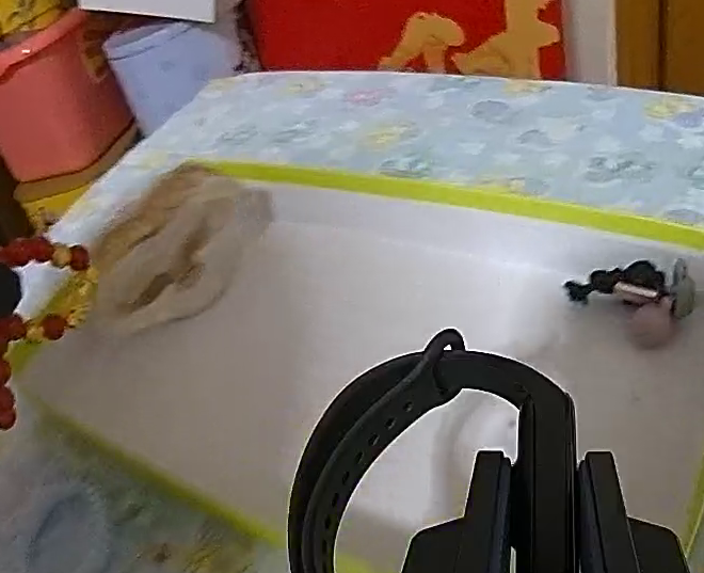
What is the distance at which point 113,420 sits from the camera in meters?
0.270

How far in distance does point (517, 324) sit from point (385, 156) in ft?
0.495

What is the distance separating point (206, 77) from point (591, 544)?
2.673ft

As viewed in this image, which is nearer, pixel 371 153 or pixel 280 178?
pixel 280 178

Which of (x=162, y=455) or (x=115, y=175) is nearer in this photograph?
(x=162, y=455)

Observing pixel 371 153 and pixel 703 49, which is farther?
pixel 703 49

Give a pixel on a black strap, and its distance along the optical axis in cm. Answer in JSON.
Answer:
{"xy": [370, 434], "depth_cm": 13.2}

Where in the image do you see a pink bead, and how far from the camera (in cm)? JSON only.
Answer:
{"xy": [653, 323], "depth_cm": 21.1}

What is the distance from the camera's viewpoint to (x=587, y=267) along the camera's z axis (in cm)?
24.7

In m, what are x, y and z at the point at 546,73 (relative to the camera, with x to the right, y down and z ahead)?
(0.244, -0.284, 0.805)

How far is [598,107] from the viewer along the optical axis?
0.346 metres

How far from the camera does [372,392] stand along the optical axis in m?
0.134

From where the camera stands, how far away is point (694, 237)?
212 mm

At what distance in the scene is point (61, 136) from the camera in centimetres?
86.3

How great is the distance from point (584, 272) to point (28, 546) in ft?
0.846

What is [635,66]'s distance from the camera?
0.906m

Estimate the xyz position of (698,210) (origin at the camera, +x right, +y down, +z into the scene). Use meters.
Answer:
(0.154, -0.036, 0.265)

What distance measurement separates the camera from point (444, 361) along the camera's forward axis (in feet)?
0.439

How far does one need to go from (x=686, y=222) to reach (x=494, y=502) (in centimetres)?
21.7
